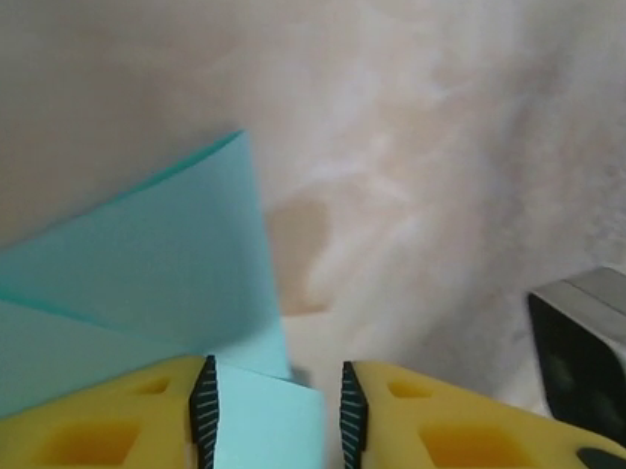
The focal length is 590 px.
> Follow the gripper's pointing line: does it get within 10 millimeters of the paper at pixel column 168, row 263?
no
